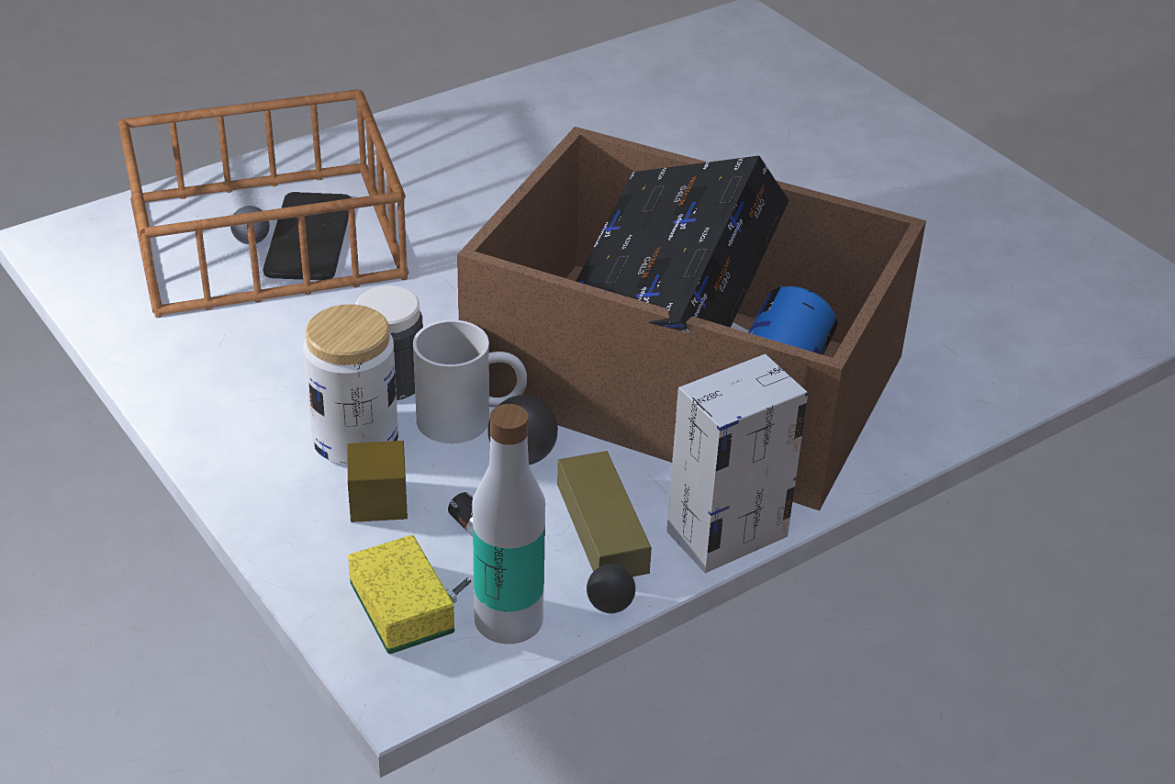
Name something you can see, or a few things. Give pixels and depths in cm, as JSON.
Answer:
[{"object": "jar", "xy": [350, 379], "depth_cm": 160.3}, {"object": "bolt", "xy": [458, 589], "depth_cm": 154.3}]

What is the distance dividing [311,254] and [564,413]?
1.273 feet

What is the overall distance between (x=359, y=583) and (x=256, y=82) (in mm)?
2298

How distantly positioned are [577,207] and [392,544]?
0.500 metres

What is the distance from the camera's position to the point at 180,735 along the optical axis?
7.596 ft

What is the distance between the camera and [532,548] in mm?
1447

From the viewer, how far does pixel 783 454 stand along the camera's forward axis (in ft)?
5.058

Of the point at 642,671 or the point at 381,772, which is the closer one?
the point at 381,772

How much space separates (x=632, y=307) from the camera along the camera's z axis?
1601 mm

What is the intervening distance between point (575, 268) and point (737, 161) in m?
0.298

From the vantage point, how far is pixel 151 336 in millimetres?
1821

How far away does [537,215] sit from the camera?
5.849 ft

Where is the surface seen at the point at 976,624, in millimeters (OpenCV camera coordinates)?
(554, 332, 2510)

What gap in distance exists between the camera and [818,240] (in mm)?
1776

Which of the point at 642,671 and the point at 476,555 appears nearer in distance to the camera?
the point at 476,555

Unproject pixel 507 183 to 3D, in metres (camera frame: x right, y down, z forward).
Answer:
(-0.094, -0.245, 2.063)

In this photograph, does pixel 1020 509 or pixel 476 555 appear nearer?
pixel 476 555

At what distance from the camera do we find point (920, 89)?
3677 mm
